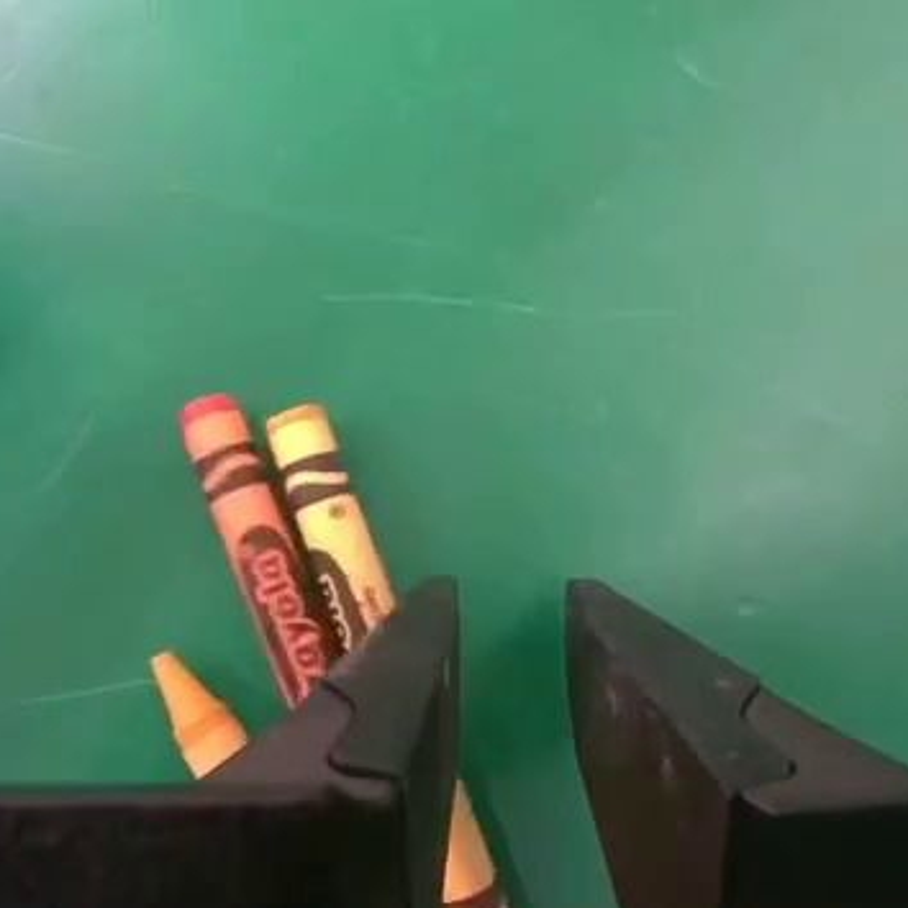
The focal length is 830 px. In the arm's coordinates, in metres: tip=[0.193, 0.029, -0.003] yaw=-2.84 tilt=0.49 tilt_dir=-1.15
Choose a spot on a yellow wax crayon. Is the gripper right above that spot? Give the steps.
Yellow wax crayon: pixel (332, 524)
Where the gripper would land: (513, 611)
Gap right in the image: about -0.025 m
Gap up in the image: about 0.012 m
Image right, in the arm's axes = (cos(yaw), sin(yaw)) = (cos(-2.84), sin(-2.84)) = (-0.955, -0.297)
Image up, in the arm's axes = (-sin(yaw), cos(yaw)) = (0.297, -0.955)
Move = gap right * image right + gap up * image up = -0.025 * (-0.955, -0.297) + 0.012 * (0.297, -0.955) = (0.027, -0.004) m
New position = tip + move = (0.193, 0.029) + (0.027, -0.004) = (0.220, 0.025) m
Length of the move = sqrt(0.027^2 + (-0.004)^2) = 0.027 m
Lined up (within 0.02 m)? 0.027 >= 0.02, so no
